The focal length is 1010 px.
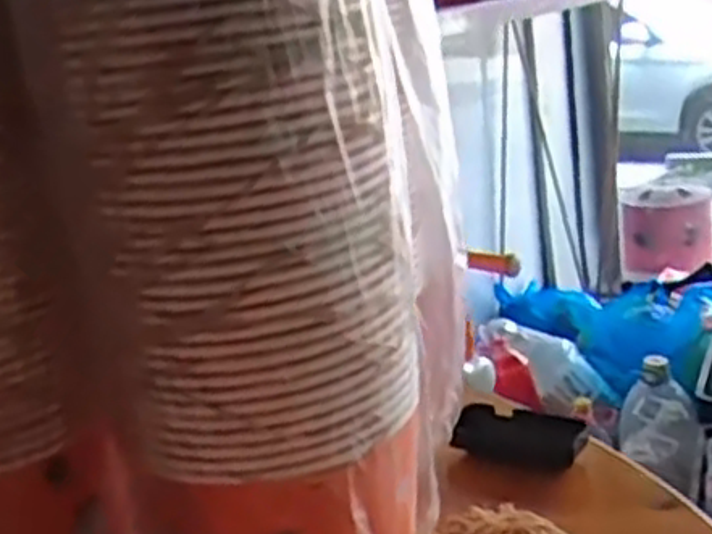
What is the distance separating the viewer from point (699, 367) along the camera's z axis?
196.2cm

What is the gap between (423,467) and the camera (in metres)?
0.605

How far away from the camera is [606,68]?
258.5 centimetres

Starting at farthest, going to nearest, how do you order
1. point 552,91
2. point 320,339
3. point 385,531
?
1. point 552,91
2. point 385,531
3. point 320,339

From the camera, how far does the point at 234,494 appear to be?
51.3 cm

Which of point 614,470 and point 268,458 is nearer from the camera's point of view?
point 268,458

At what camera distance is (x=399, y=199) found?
0.524 m

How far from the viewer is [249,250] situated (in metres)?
0.474

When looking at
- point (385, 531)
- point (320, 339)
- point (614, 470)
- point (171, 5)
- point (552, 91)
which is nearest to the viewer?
point (171, 5)

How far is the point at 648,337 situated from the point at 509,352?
320mm

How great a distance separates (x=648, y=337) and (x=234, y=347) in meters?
1.874

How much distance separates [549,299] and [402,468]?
2.210m

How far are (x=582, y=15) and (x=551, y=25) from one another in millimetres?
130

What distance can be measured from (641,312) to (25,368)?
6.399 ft

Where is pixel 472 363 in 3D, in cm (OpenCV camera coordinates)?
(19.8, 16.5, 171.3)

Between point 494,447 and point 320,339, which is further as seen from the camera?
point 494,447

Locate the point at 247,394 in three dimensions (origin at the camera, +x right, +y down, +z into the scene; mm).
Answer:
(-52, 61, 494)

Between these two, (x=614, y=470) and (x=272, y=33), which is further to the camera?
(x=614, y=470)

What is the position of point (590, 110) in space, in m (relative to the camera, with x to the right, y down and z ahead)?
(0.617, -0.413, 2.603)

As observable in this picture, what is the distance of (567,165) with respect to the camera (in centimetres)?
264.1

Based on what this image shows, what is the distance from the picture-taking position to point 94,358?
1.744ft

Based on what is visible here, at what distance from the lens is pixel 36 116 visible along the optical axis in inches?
19.81

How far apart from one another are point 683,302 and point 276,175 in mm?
2018
